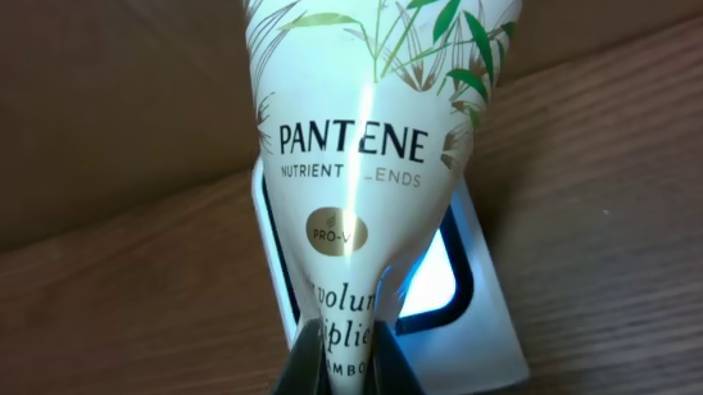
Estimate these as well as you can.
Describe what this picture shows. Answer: A gripper is holding a printed tube above a white and black device with a bright panel, with a brown wooden surface around it.
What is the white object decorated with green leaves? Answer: It is a Pantene hair product tube.
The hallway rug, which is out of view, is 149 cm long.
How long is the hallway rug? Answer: 149 cm
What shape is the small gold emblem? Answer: A rounded oval
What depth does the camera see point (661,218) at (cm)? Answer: 19.1 centimetres.
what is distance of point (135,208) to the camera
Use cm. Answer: 34.5 centimetres.
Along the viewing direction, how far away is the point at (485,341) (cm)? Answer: 15.3 centimetres.
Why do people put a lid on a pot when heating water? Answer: A lid keeps the heat in, so the water boils sooner.
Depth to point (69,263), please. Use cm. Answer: 35.3 centimetres.
